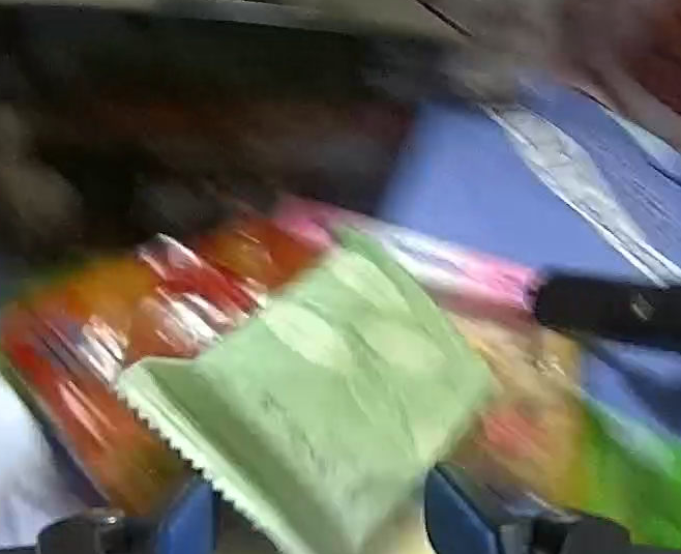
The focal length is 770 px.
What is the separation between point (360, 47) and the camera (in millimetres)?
208

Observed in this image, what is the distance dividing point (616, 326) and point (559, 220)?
137 millimetres

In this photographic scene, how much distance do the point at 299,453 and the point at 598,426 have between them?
12.4 centimetres

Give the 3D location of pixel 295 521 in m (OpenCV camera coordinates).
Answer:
(-0.008, 0.044, 0.134)

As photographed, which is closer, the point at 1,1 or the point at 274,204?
the point at 1,1

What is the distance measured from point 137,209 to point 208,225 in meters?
0.025

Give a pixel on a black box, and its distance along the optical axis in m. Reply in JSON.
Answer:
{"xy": [97, 77], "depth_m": 0.174}

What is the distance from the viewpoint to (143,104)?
7.30 inches

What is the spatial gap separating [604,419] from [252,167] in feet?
0.439

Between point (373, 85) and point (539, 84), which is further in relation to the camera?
point (539, 84)

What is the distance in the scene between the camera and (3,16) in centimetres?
15.1

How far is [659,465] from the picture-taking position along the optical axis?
0.225 metres

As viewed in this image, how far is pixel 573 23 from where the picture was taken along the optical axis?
1.541 feet

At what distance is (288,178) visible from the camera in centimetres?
22.8

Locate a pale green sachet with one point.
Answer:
(317, 408)

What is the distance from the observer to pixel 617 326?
21.0cm

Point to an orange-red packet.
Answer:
(118, 356)

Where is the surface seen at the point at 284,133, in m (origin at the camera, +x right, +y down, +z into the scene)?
(-0.016, -0.041, 0.216)

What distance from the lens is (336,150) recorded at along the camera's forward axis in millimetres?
231

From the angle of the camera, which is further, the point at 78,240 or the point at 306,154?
the point at 306,154
